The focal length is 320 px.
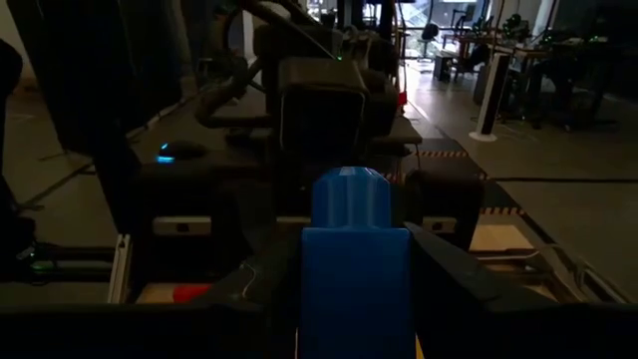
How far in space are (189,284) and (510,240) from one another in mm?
640

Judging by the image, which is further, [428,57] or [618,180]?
[428,57]

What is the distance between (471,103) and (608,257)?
3405 mm

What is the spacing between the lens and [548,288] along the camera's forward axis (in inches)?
22.52

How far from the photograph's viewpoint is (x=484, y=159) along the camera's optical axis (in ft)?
10.571

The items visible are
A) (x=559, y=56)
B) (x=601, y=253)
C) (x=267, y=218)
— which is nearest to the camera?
(x=267, y=218)

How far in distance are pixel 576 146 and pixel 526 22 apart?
1.667 m

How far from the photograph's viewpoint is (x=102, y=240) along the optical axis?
197.6cm

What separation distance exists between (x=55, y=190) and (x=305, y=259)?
10.445ft

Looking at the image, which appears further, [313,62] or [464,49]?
[464,49]

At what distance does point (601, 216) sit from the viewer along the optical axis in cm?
234.3

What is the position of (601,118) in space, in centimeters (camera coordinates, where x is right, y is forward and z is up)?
(366.1, 418.2, 82.2)

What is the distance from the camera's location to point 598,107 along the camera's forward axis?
4156 mm

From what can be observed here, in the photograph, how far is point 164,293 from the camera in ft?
1.811

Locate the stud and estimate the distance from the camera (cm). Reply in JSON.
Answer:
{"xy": [348, 199], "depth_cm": 9.2}

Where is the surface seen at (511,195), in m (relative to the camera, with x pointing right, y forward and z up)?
(1.532, 2.585, -0.120)

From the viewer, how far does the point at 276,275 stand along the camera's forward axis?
0.232 feet

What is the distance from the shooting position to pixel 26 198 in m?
2.377
